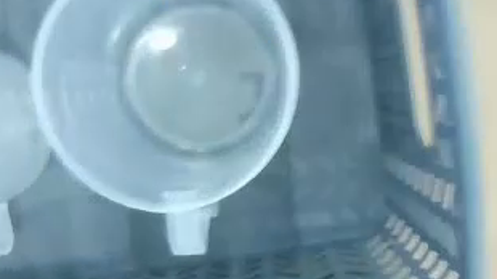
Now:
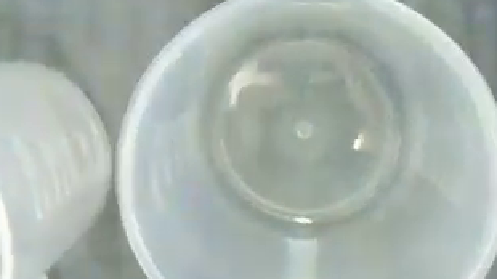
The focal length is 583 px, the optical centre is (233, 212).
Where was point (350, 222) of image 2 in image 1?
[241, 145]
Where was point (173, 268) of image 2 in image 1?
[77, 151]
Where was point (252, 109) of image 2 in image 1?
[156, 67]
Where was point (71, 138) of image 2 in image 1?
[17, 96]
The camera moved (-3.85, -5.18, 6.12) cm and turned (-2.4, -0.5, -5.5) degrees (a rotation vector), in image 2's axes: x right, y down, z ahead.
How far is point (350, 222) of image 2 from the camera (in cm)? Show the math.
In image 1: (241, 145)
Lens distortion: small
With the camera's turn undone = (241, 145) rotated by (2.4, 0.5, 5.5) degrees = (254, 121)
Shift in y = 121 − 222 = -101 px
Pixels from centre = 121 − 212 = -91 px
Depth = (focal length × move down − pixels from centre × move ahead) ÷ shift = (583 × (-5.18) − (-91) × 6.12) ÷ (-101) = (-3019.94 − (-556.92)) ÷ (-101) = -2463.02 ÷ (-101) = 24.4 cm
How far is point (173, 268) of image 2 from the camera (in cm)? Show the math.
In image 1: (77, 151)
Lens distortion: too large to triangulate
Depth ≈ 15.1 cm
